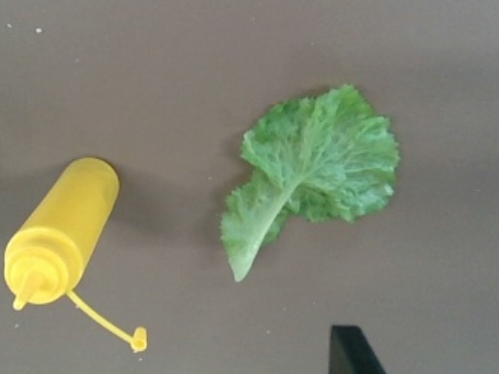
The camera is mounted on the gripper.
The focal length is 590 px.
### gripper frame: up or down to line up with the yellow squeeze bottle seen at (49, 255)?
Shift down.

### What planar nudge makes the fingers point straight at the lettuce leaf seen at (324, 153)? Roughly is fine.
Move 108 millimeters right and 4 millimeters up.

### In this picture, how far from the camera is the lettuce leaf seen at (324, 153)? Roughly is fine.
I'd estimate 452 millimeters.

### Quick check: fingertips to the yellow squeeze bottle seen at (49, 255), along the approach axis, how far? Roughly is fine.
166 millimeters forward.

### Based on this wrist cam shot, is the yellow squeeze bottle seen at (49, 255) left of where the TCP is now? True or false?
true

